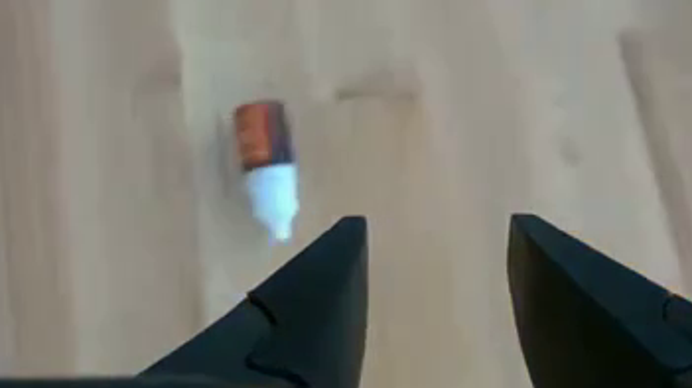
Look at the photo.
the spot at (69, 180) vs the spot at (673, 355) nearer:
spot at (673, 355)
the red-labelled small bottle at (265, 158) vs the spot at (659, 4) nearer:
red-labelled small bottle at (265, 158)
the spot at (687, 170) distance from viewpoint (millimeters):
250
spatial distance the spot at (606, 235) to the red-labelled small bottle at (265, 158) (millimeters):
133
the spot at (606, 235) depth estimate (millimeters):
244
